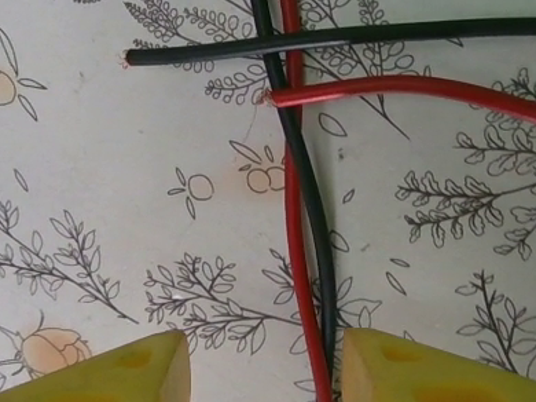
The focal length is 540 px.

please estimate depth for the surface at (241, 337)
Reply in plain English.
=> I'd estimate 120 mm.
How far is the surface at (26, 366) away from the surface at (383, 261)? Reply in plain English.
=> They're about 91 mm apart.
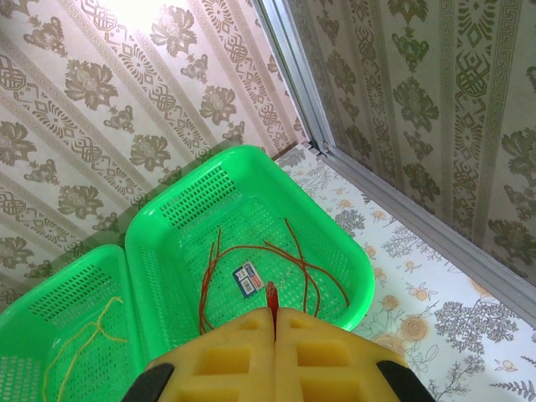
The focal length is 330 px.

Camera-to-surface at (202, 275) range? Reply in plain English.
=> The depth is 538 mm.
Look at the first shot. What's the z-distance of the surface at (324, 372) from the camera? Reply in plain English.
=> Close to 115 mm.
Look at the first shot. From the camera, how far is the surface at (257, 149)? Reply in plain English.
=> Its depth is about 109 mm.
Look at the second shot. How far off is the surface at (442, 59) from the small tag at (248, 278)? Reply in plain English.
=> roughly 373 mm
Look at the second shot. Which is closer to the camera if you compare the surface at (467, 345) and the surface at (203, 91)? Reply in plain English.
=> The surface at (467, 345) sits closer.
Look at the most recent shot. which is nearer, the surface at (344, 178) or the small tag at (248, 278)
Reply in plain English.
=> The small tag at (248, 278) is nearer.
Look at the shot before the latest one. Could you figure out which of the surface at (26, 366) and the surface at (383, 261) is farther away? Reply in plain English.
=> The surface at (26, 366) is farther.
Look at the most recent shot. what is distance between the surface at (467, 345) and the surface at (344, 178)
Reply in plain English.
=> approx 316 mm
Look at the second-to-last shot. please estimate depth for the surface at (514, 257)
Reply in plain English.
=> Approximately 104 mm.
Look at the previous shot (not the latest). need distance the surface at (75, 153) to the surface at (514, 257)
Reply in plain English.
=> Roughly 94 mm.
